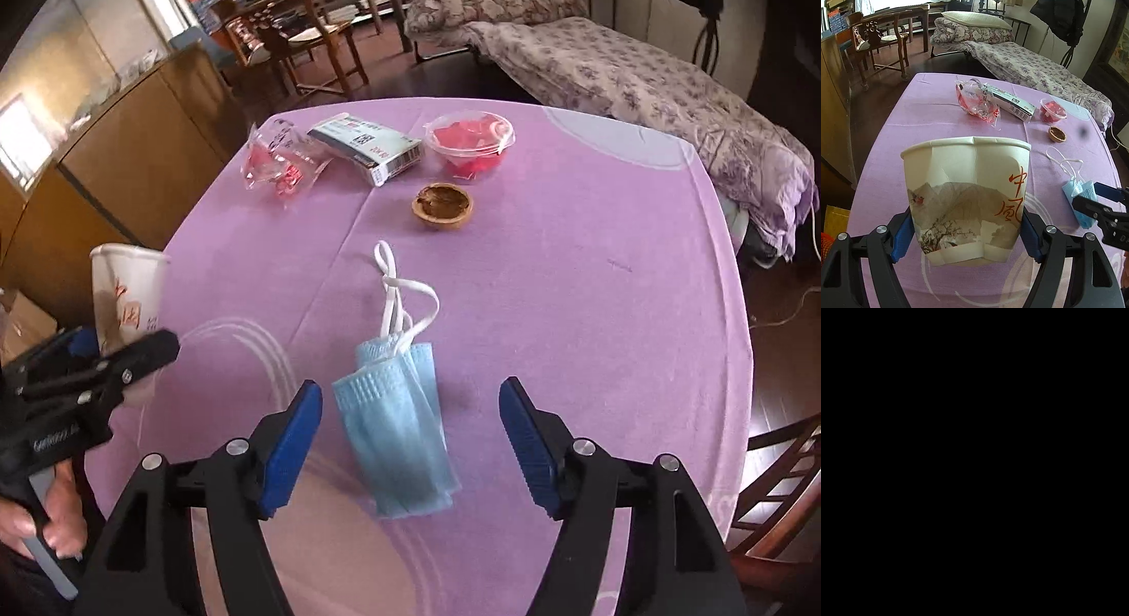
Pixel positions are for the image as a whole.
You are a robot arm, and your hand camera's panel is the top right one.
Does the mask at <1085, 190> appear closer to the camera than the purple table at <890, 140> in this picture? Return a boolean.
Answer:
true
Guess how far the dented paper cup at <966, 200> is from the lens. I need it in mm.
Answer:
roughly 77 mm
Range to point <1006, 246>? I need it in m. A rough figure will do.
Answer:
roughly 0.08 m
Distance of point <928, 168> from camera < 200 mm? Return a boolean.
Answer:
true
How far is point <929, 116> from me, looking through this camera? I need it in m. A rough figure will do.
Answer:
roughly 0.22 m
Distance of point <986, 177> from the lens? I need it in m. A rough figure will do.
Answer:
roughly 0.08 m
